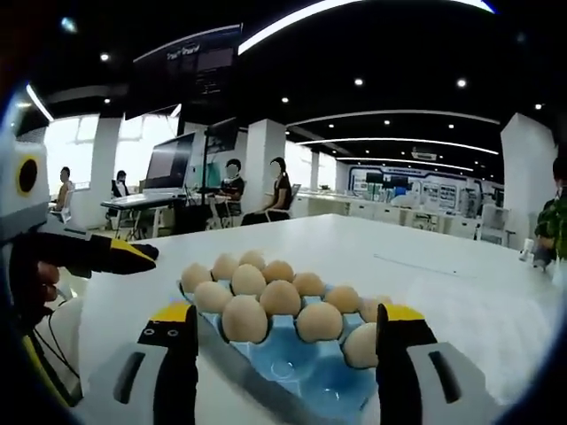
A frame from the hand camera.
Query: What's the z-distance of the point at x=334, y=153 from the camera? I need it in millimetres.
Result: 5571 millimetres.
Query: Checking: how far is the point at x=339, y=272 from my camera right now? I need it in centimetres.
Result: 34.7 centimetres.
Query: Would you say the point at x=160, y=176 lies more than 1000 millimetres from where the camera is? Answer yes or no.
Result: No.
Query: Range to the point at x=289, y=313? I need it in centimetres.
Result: 15.8 centimetres.
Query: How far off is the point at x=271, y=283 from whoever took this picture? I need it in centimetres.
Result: 17.9 centimetres.
